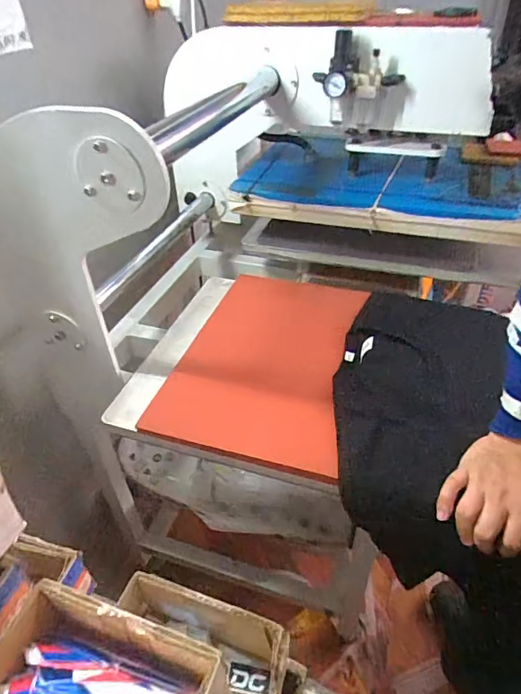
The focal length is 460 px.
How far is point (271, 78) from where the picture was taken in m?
0.844

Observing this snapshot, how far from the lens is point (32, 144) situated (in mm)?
477

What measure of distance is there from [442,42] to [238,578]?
1.227 meters

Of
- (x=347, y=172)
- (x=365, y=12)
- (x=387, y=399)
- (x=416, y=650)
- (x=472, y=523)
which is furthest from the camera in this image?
(x=416, y=650)

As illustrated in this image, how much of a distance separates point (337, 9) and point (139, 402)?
0.723 m

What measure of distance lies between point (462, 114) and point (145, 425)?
2.648ft

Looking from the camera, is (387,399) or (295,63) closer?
(387,399)

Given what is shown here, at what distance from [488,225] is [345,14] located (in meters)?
0.433

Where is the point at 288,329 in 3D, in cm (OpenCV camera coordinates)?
(4.9, -3.1, 78.9)

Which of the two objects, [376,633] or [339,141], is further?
[376,633]

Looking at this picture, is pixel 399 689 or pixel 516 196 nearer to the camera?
pixel 516 196

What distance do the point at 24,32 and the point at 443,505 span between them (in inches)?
36.12

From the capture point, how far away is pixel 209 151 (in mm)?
991

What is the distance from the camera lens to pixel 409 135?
87.7cm

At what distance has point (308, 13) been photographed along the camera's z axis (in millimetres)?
782

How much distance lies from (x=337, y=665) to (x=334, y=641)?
0.051 m

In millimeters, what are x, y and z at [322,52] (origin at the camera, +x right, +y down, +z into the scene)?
(112, -530, 819)

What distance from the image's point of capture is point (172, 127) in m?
0.608

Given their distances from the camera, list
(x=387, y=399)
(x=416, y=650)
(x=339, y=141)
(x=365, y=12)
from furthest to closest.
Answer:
(x=416, y=650)
(x=339, y=141)
(x=365, y=12)
(x=387, y=399)

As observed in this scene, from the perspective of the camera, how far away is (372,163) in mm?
916

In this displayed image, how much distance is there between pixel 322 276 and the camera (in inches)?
42.10

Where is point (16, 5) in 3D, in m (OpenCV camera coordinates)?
(-0.376, -0.526, 0.703)

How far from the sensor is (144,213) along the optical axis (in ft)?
1.659
